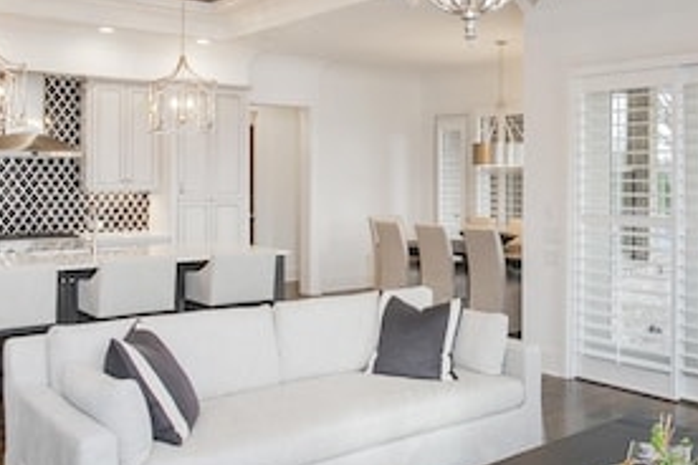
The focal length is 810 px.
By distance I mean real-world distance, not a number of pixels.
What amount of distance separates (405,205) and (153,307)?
18.1 feet

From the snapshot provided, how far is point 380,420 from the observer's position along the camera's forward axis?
3.72m

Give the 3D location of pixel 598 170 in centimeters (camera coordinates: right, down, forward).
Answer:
(181, -45, 569)

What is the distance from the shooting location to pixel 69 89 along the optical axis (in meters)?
8.71

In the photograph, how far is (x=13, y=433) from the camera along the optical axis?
3704 mm

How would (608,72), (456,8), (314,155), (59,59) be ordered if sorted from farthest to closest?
(314,155) > (59,59) > (608,72) > (456,8)

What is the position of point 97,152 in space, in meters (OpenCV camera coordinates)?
(-2.49, -0.84, 8.59)

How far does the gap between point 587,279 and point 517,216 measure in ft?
14.0

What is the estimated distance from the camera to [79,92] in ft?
28.7

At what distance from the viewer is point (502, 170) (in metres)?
10.1

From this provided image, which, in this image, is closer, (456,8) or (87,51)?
(456,8)

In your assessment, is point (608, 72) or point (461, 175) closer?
point (608, 72)

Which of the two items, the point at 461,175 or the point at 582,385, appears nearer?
the point at 582,385

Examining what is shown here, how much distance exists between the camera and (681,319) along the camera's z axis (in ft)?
17.2

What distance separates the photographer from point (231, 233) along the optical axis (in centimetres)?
935

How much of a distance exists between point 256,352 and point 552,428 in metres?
1.87

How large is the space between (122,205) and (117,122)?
960 mm

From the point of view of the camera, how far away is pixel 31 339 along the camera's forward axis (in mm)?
3810

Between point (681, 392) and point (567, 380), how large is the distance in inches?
34.7

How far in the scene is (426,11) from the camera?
266 inches

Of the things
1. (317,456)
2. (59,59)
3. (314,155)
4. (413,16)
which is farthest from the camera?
(314,155)

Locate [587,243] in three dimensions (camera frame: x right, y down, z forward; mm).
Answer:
(1752, 82, 5800)

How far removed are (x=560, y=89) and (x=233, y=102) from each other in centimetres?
439
